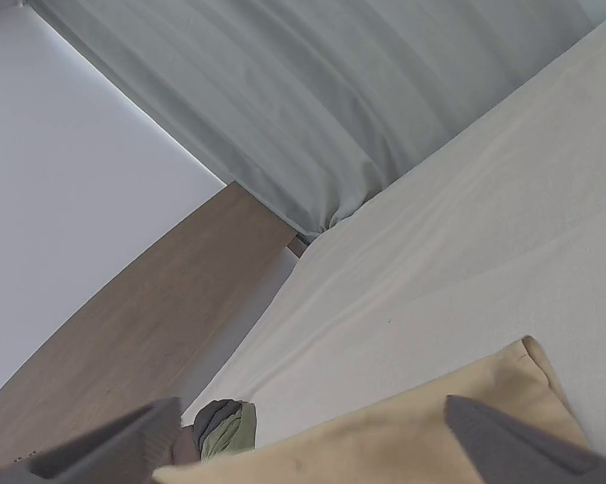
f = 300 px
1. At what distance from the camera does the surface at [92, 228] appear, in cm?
105.1cm
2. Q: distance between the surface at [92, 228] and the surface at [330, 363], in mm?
1088mm
